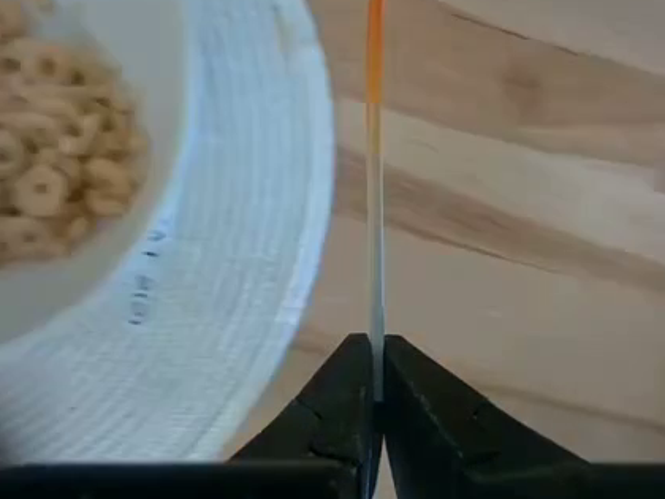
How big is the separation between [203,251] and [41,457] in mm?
105

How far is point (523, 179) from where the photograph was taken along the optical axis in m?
0.201

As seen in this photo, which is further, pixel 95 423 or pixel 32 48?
pixel 95 423

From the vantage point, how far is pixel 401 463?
0.273 ft

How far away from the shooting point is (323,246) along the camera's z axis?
19.8 centimetres

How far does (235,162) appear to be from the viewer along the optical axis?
0.189m

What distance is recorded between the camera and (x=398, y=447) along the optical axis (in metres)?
0.085

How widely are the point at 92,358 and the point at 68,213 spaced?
0.202 feet

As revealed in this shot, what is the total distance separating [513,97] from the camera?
0.197 m

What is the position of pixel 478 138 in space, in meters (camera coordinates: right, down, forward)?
(0.056, -0.042, 0.198)

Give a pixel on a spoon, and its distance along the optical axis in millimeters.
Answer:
(374, 182), 197 millimeters

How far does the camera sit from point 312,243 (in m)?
0.196

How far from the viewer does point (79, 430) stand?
0.198 meters

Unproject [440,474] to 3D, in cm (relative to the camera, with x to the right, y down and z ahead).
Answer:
(1.4, 2.9, 6.4)

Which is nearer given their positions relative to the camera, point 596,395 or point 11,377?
point 11,377

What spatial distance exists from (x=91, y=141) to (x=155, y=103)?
0.084 feet

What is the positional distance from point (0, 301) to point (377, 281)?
126 millimetres

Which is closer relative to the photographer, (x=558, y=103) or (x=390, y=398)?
(x=390, y=398)
